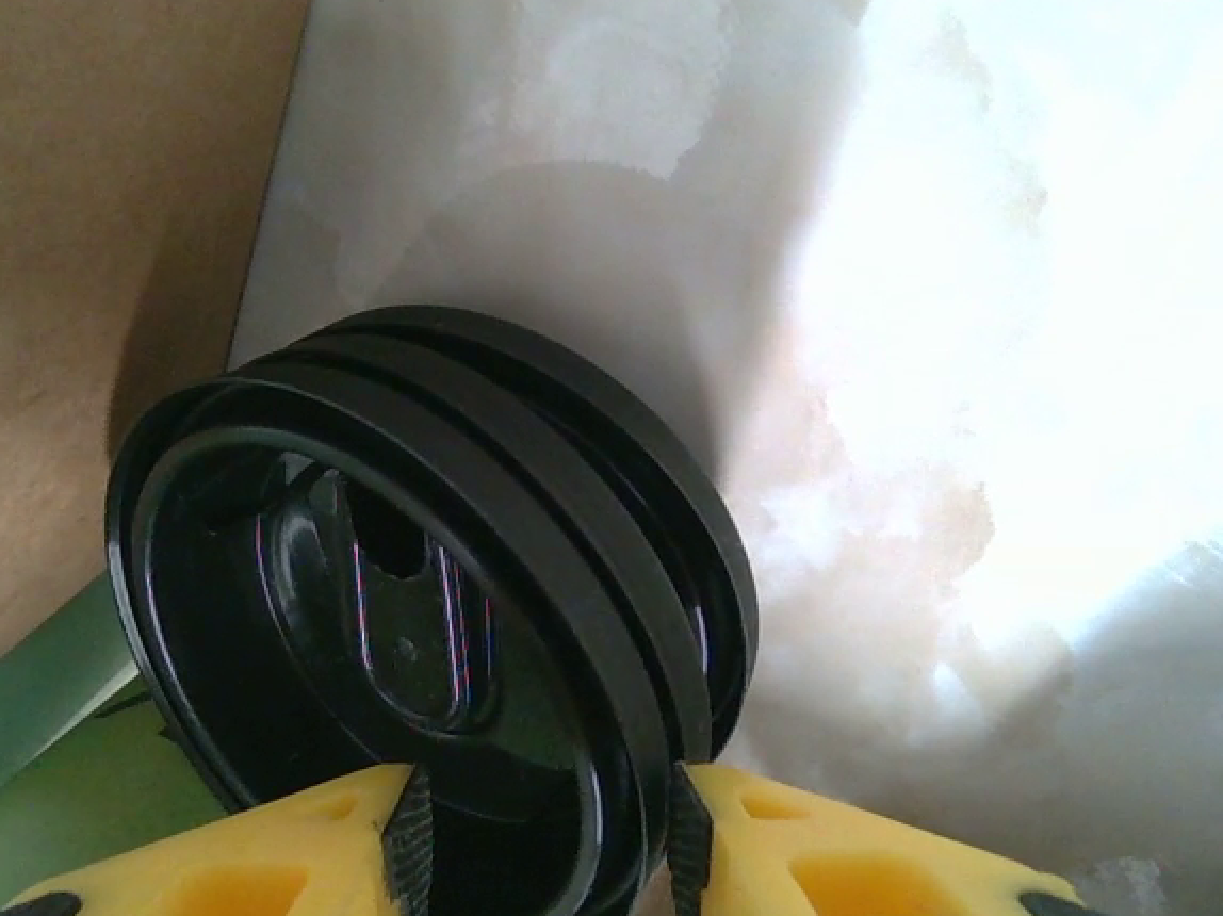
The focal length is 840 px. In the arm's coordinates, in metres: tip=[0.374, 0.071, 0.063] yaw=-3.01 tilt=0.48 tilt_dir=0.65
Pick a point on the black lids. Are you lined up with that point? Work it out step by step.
Black lids: pixel (439, 608)
Where the gripper would land: (559, 789)
Error right in the image ≈ -0.029 m
Error up in the image ≈ -0.005 m, ignoring height (the point only appears above the landing spot because of the viewpoint)
Image right, in the arm's axes = (cos(yaw), sin(yaw)) = (cos(-3.01), sin(-3.01)) = (-0.991, -0.131)
Image up, in the arm's axes = (-sin(yaw), cos(yaw)) = (0.131, -0.991)
Move = error right * image right + error up * image up = -0.029 * (-0.991, -0.131) + (-0.005) * (0.131, -0.991) = (0.028, 0.009) m
Target = tip + move = (0.374, 0.071) + (0.028, 0.009) = (0.402, 0.080) m
Distance to move = sqrt(0.028^2 + 0.009^2) = 0.029 m
Lined up (within 0.02 m)? 0.029 >= 0.02, so no
